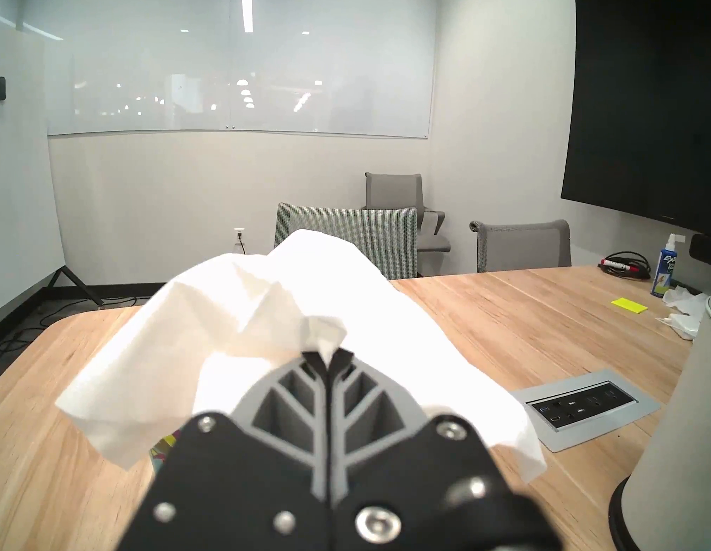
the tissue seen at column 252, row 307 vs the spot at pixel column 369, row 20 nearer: The tissue seen at column 252, row 307
